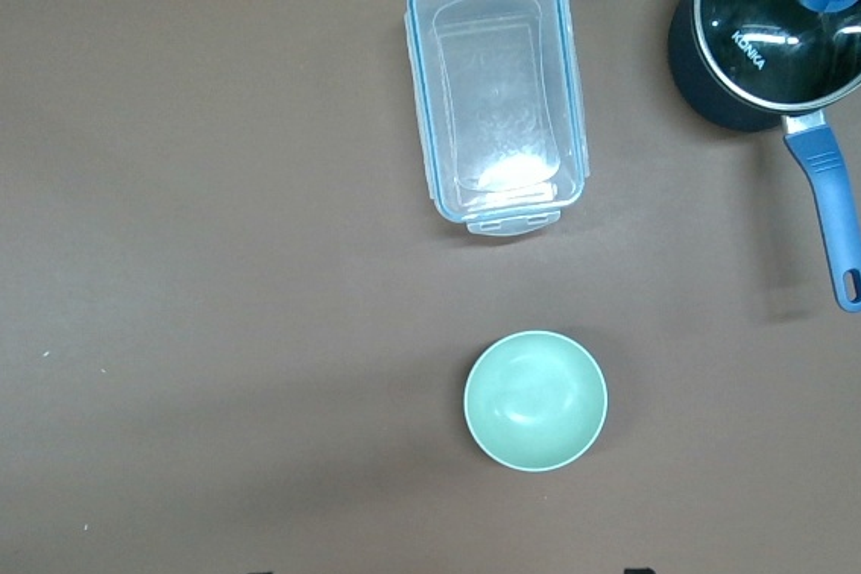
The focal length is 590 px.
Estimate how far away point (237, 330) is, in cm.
58.7
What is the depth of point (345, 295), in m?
0.583
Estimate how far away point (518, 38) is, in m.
0.496
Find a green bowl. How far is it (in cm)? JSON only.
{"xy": [535, 403], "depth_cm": 59.8}
